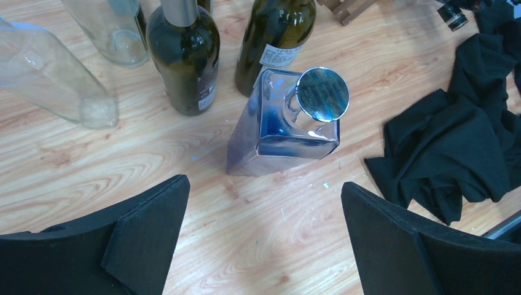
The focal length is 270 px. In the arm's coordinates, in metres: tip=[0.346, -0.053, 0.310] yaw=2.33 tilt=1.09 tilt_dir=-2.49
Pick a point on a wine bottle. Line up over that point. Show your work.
Wine bottle: at (183, 40)
Spot straight below the gripper: (229, 197)
Error right in the picture ~ -0.062 m
Error up in the picture ~ 0.136 m
Picture right, in the arm's axes = (cos(yaw), sin(yaw)) = (cos(2.33), sin(2.33)) = (-0.688, 0.725)
Picture up, in the arm's axes = (-sin(yaw), cos(yaw)) = (-0.725, -0.688)
Move = error right * picture right + error up * picture up = -0.062 * (-0.688, 0.725) + 0.136 * (-0.725, -0.688) = (-0.056, -0.139) m
Goal = tip + move = (0.346, -0.053) + (-0.056, -0.139) = (0.290, -0.192) m
Length of the move = sqrt((-0.056)**2 + (-0.139)**2) = 0.150 m
Lined up to begin with (within 0.02 m)? 0.150 >= 0.02, so no
